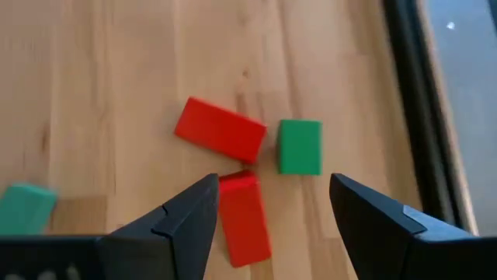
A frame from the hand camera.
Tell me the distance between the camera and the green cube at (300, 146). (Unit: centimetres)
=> 18cm.
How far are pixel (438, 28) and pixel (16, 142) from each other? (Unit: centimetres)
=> 35cm.
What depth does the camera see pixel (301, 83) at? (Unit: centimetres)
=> 20cm.
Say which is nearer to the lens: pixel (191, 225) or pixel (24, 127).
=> Pixel (191, 225).
